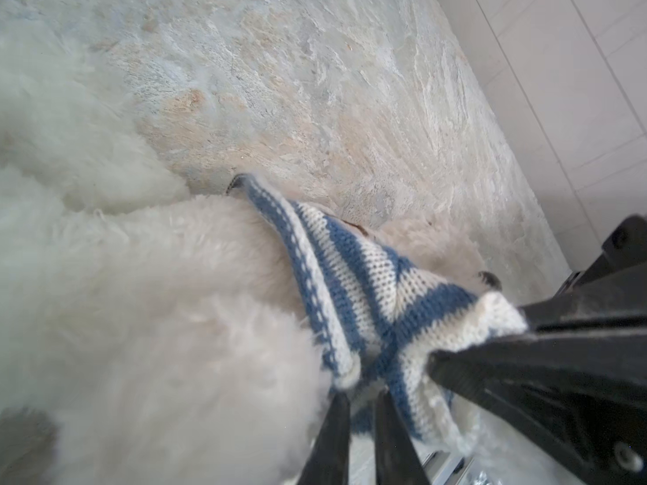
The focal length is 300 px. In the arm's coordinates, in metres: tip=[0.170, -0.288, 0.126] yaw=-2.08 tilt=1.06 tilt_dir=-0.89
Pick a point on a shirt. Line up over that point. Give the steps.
Shirt: pixel (365, 285)
Going straight down, the gripper lands at: (358, 408)
Gap right in the picture: about -0.008 m (measured in the arm's xy plane; from this camera angle, the point appears right of the landing spot)
Gap up in the picture: about 0.032 m
Picture right, in the arm's axes = (cos(yaw), sin(yaw)) = (cos(-2.08), sin(-2.08)) = (-0.487, -0.873)
Picture up, in the arm's axes = (-sin(yaw), cos(yaw)) = (0.873, -0.487)
Move = gap right * picture right + gap up * picture up = -0.008 * (-0.487, -0.873) + 0.032 * (0.873, -0.487) = (0.032, -0.009) m
New position = tip + move = (0.170, -0.288) + (0.032, -0.009) = (0.202, -0.297) m
Length of the move = sqrt(0.032^2 + (-0.009)^2) = 0.033 m
Lined up before the move (within 0.02 m)? 0.033 >= 0.02, so no
